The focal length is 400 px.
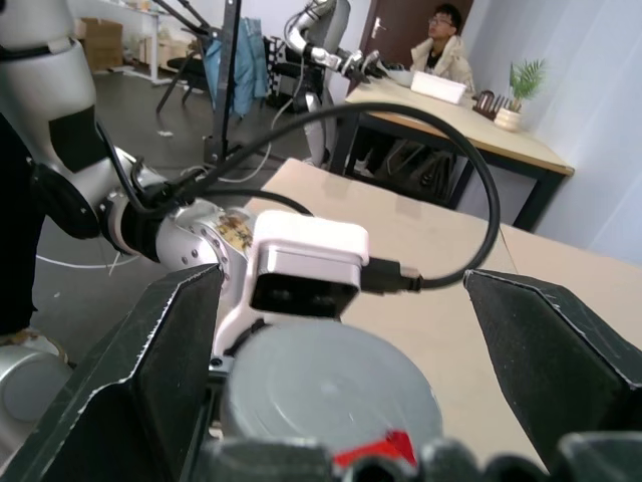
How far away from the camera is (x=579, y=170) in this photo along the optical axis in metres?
1.089

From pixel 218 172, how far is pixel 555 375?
0.624ft

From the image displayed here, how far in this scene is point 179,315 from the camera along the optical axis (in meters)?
0.073

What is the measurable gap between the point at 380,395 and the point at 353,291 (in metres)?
0.059

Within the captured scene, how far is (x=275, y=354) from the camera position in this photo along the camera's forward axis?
9.0 centimetres

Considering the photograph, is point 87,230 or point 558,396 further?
point 87,230

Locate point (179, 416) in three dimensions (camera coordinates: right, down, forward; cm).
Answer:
(-2.4, 3.1, 7.0)

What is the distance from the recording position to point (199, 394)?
0.275 feet

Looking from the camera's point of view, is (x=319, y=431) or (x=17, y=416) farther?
(x=17, y=416)

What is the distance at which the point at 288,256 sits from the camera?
0.475 ft

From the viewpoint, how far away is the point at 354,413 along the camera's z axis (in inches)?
3.57

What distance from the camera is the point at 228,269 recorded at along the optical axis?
0.835ft

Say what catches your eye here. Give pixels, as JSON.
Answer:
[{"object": "small potted plant", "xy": [525, 84]}]

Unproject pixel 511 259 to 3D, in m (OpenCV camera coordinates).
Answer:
(0.302, 0.030, 0.608)

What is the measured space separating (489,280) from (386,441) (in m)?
0.044

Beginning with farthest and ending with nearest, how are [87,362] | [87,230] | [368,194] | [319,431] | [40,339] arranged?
[40,339]
[368,194]
[87,230]
[319,431]
[87,362]

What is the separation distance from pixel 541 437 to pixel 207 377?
7.0cm

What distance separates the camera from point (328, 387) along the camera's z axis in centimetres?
8.7
